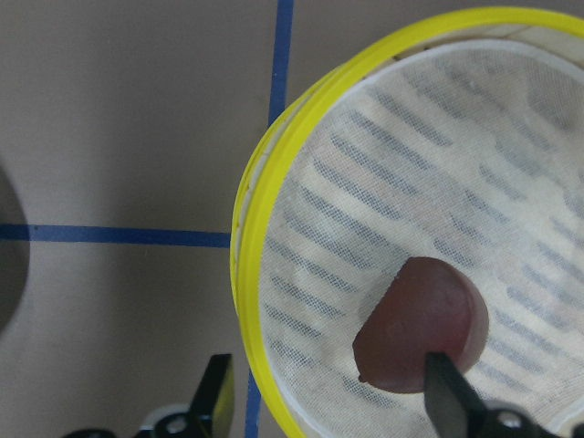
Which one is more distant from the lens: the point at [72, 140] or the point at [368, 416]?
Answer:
the point at [72, 140]
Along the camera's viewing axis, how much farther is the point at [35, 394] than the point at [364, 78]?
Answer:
approx. 0.100 m
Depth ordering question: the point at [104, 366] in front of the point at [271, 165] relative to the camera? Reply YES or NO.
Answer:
NO
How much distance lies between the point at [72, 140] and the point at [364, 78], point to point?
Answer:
approx. 0.180 m
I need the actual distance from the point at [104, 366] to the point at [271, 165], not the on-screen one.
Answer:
approx. 0.208 m
